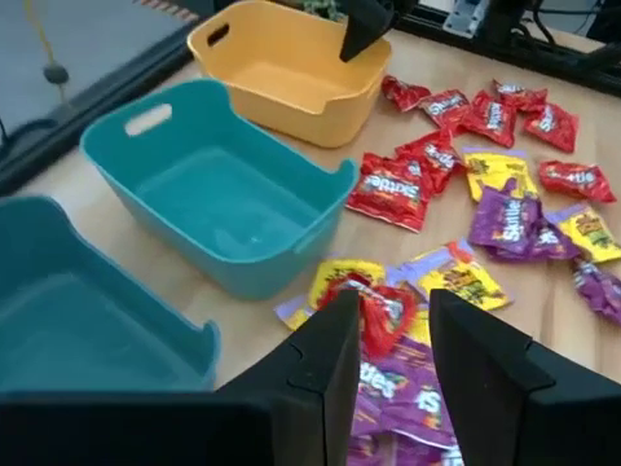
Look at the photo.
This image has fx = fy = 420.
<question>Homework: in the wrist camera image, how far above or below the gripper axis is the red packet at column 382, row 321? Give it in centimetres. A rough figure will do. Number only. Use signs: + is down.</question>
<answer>11</answer>
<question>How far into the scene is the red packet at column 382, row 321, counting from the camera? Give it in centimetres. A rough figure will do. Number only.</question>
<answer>30</answer>
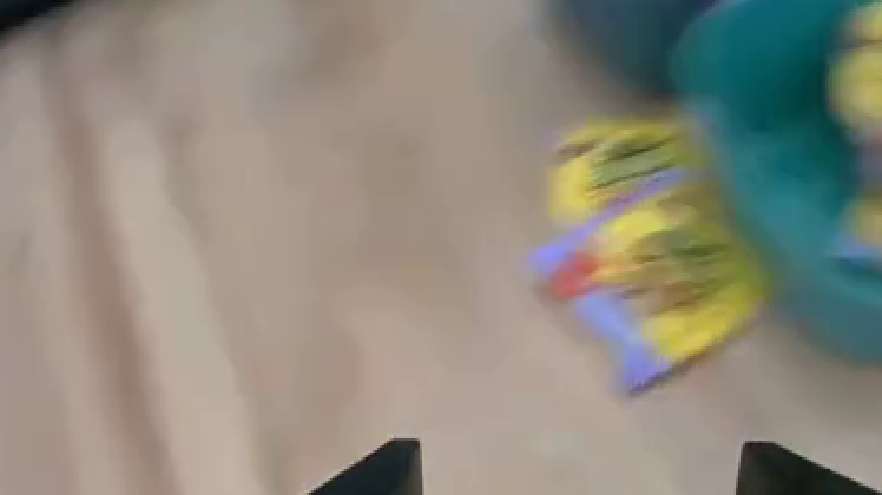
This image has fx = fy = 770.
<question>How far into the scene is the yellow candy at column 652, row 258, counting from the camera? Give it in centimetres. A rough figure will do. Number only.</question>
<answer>33</answer>
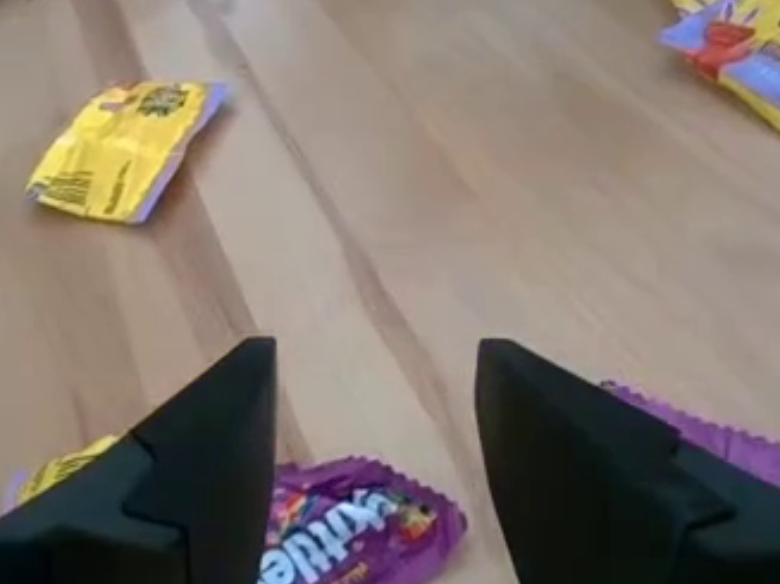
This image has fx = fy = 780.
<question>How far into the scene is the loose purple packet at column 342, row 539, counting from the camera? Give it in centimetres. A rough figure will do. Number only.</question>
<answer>21</answer>
